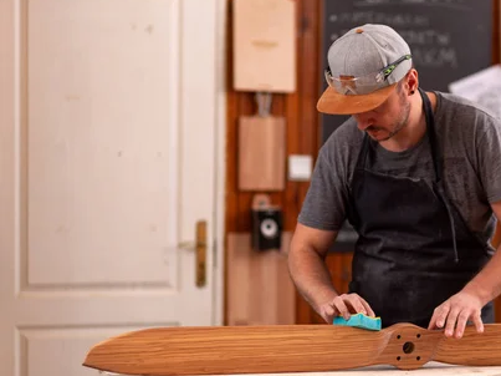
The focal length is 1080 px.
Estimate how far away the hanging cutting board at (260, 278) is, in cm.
445.3
